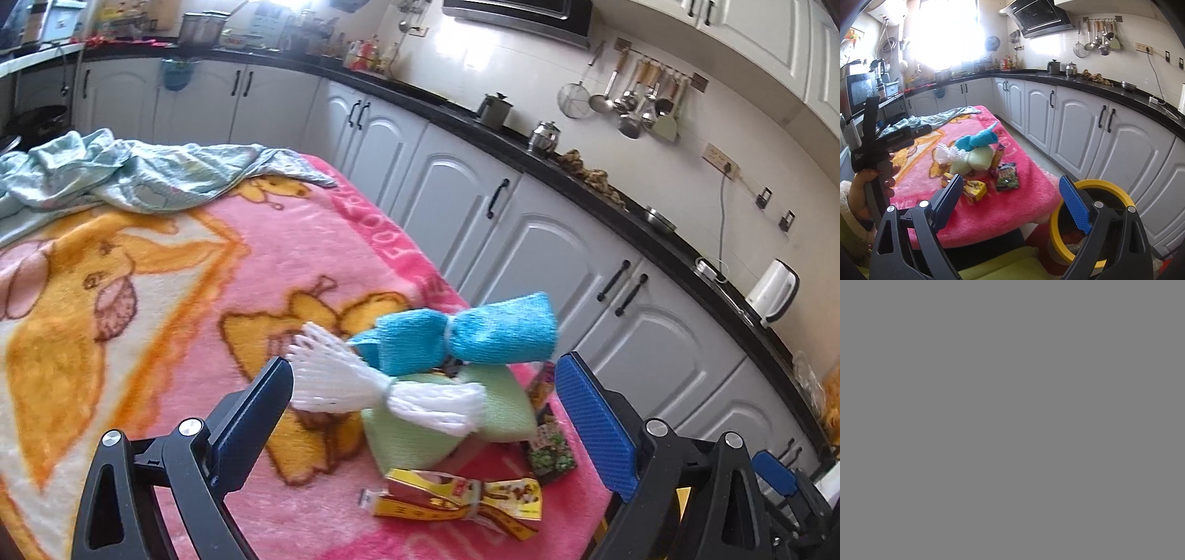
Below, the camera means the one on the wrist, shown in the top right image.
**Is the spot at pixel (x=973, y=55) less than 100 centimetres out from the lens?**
Nope

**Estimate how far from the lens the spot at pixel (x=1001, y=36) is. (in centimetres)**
About 191.4 centimetres from the camera.

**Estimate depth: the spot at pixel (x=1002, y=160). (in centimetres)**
I'd estimate 38.4 centimetres.

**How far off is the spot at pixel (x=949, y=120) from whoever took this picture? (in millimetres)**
It's about 681 millimetres away.

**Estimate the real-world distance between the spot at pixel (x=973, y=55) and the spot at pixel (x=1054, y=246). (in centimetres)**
254.0 centimetres

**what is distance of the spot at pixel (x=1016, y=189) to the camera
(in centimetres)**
28.4 centimetres, roughly.

